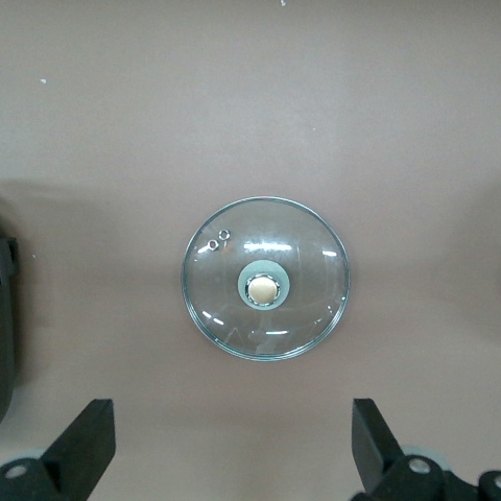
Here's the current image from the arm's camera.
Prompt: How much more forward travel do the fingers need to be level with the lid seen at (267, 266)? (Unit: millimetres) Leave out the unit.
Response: 390

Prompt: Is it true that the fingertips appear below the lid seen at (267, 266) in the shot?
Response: yes

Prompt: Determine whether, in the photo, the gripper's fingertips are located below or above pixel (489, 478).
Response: above

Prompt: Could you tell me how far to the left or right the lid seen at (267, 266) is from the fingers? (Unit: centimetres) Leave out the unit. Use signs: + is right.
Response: 2.0

